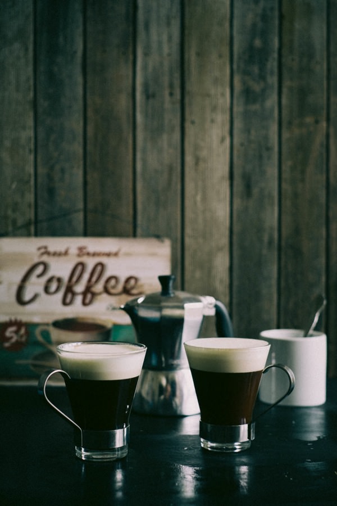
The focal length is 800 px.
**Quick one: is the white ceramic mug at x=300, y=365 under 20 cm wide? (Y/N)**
Y

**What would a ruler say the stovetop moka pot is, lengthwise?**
17.0 cm

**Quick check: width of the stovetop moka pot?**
11.5 cm

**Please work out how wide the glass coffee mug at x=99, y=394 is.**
9.7 cm

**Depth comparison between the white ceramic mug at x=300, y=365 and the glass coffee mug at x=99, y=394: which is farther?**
The white ceramic mug

